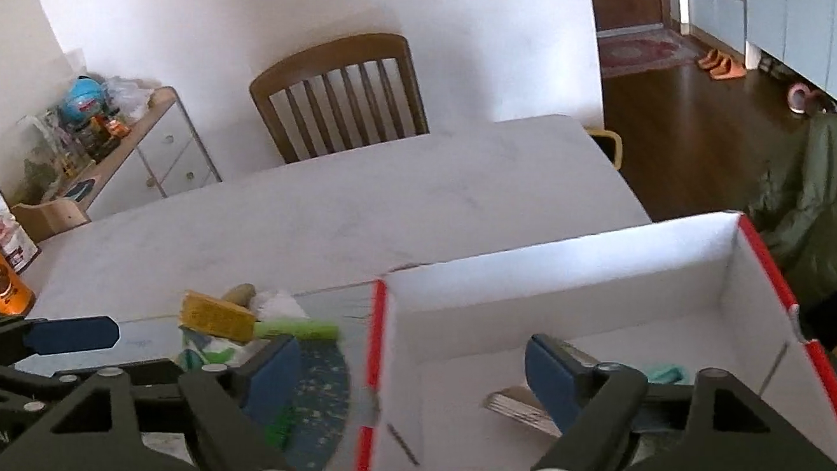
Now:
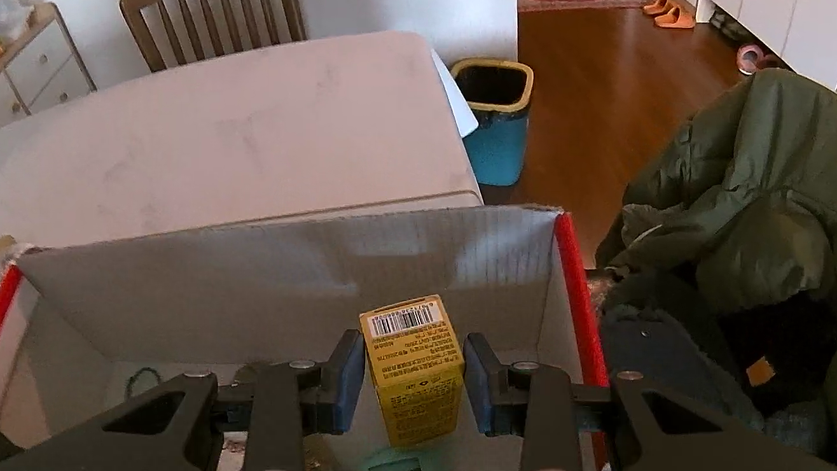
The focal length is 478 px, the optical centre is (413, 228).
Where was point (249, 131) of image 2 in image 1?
[467, 194]
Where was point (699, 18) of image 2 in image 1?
[749, 65]
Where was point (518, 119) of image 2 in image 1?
hidden
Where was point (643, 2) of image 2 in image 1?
[697, 57]
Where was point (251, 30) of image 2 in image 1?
[373, 113]
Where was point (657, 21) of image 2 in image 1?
[712, 74]
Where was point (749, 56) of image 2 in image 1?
[798, 94]
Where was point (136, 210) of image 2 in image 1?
[387, 256]
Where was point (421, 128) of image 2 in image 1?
[602, 185]
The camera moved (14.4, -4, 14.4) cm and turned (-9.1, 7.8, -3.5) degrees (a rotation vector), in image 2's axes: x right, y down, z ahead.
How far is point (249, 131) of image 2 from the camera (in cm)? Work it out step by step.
In image 1: (467, 194)
Lens distortion: too large to triangulate
Depth by eye ≈ 41.6 cm
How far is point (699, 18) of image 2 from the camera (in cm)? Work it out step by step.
In image 1: (749, 65)
Lens distortion: too large to triangulate
Depth by eye ≈ 194.3 cm
